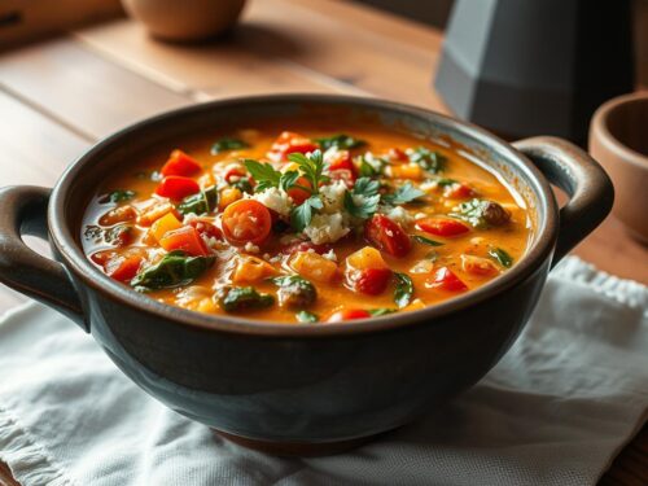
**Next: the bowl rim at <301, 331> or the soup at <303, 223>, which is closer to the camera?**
the bowl rim

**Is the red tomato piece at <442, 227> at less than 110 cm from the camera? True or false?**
true

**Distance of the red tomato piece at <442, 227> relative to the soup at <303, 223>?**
6 cm

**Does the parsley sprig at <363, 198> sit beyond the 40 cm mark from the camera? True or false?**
true

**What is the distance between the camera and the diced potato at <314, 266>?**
57 cm

